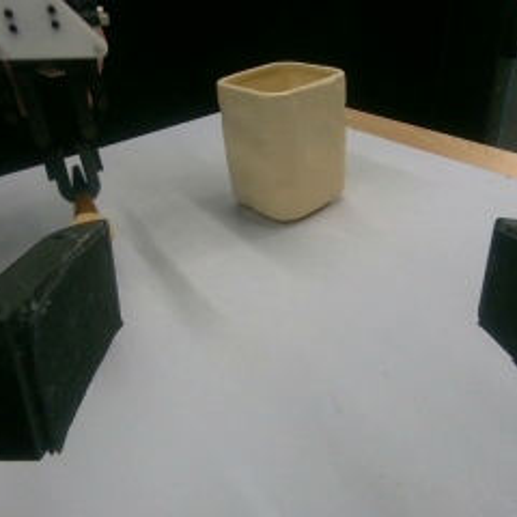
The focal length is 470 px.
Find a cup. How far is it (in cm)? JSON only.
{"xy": [281, 100], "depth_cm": 33.2}
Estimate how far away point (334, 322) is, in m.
0.29
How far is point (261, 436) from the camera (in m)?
0.23
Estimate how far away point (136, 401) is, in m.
0.26
